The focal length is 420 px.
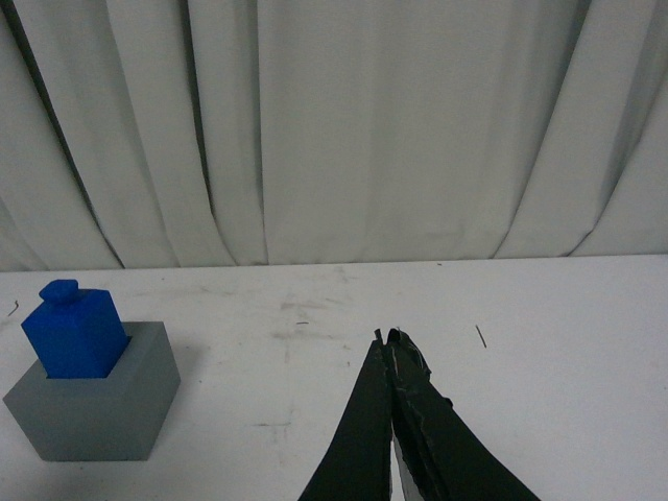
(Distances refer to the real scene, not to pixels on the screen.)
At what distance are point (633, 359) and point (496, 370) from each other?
153 millimetres

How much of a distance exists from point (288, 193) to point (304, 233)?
0.223 feet

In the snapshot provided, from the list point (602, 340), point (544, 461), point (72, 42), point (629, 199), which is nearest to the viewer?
point (544, 461)

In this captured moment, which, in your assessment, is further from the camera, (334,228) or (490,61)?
(334,228)

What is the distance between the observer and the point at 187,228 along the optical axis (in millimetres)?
564

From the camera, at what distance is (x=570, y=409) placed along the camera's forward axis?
39.0cm

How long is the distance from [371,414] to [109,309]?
319 mm

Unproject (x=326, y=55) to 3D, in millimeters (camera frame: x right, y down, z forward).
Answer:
(-9, -210, 434)

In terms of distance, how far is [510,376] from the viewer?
429mm

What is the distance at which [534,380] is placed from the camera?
1.387 feet

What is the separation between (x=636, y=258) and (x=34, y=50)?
81.1 cm

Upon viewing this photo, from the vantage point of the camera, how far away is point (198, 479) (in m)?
0.334

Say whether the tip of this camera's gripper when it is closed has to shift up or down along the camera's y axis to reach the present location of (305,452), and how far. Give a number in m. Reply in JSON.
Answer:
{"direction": "down", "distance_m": 0.146}

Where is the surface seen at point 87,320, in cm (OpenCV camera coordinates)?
(-18.4, 4.9, 30.7)

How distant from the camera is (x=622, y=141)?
0.515m

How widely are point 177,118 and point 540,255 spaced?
0.528m

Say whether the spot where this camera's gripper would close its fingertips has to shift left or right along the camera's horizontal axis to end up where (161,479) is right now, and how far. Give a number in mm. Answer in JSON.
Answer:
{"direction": "left", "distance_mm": 148}

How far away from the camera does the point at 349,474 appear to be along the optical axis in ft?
0.202

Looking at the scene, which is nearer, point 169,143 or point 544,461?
point 544,461

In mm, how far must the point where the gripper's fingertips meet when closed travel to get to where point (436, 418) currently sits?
31

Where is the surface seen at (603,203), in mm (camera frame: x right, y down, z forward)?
(369, -72, 565)

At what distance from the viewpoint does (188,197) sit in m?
0.530

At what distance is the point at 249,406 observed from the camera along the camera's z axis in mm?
398

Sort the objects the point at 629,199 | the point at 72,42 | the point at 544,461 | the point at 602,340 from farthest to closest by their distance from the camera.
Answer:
the point at 629,199, the point at 602,340, the point at 72,42, the point at 544,461

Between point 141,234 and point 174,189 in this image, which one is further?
point 141,234

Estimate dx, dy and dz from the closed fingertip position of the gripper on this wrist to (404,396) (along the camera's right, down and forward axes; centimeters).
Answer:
(0.5, 0.4, -2.2)

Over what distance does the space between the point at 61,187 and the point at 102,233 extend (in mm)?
83
